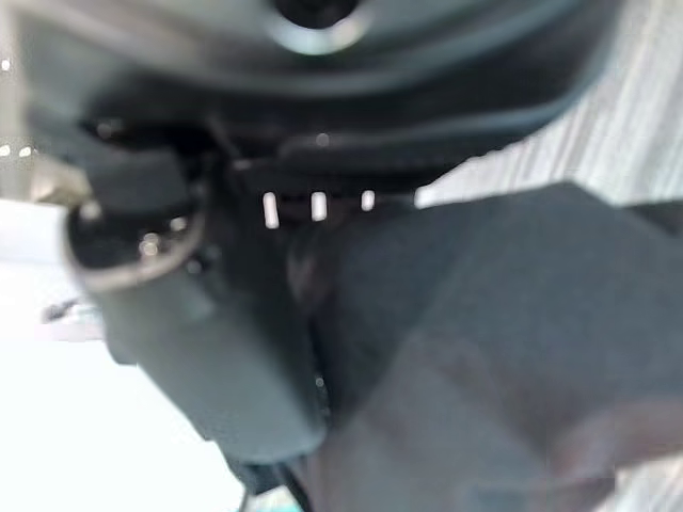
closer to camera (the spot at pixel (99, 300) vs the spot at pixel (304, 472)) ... the spot at pixel (99, 300)
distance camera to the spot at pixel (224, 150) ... 5.5cm
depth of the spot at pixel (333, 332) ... 8.3cm
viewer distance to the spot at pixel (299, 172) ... 6.6cm
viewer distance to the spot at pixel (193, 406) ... 6.6cm
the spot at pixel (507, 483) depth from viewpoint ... 6.5cm
